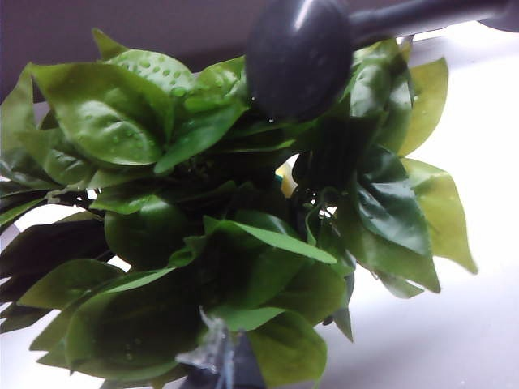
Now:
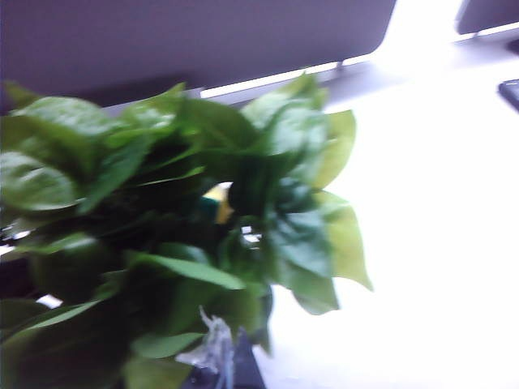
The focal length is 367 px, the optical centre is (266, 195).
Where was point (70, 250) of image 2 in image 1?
[145, 212]
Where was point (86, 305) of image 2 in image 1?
[163, 271]
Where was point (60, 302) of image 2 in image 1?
[129, 267]
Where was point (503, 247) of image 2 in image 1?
out of view
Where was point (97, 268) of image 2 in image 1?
[168, 234]
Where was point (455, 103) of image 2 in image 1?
out of view
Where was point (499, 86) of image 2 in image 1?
out of view
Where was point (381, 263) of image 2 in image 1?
hidden
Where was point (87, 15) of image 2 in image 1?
out of view
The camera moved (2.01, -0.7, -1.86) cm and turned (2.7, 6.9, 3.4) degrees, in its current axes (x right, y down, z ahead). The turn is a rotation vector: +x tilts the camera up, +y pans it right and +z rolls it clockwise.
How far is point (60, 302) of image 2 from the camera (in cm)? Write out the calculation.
Match in image 1: (129, 267)
Lens distortion: small
With the camera's turn undone = (129, 267) rotated by (-2.7, -6.9, -3.4) degrees = (80, 300)
Parallax in x = 80 − 60 = 20 px
Pixels from centre = 80 − 266 = -186 px
Depth = (focal length × move right − pixels from centre × move ahead) ÷ parallax = (367 × 2.01 − (-186) × (-1.86)) ÷ 20 = (737.67 − 345.96) ÷ 20 = 391.71 ÷ 20 = 19.6 cm
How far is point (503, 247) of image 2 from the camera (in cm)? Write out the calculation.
Match in image 1: out of view, so can't triangulate
Estimated depth ≈ 49.1 cm
